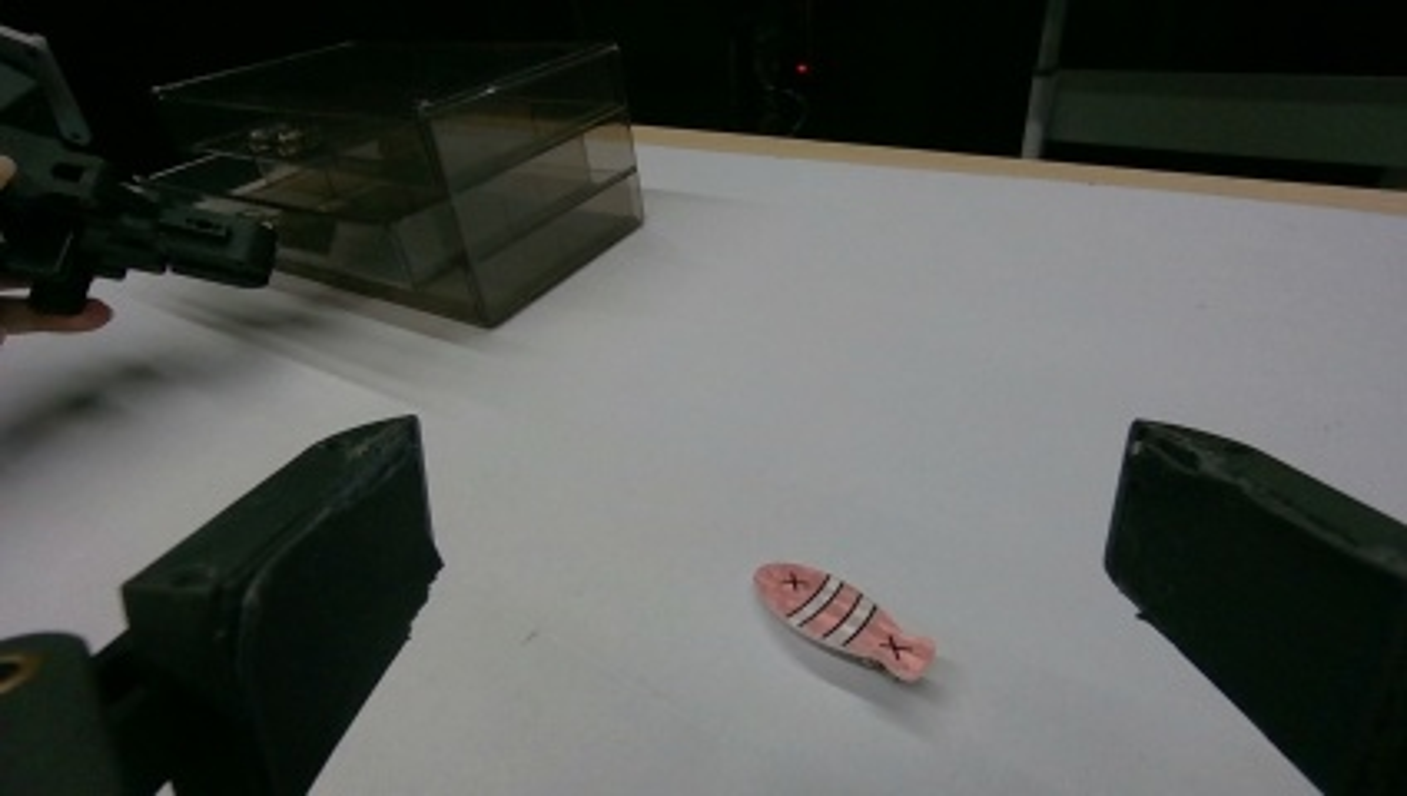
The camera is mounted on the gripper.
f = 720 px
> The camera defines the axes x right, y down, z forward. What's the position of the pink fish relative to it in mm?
30, 56, 196
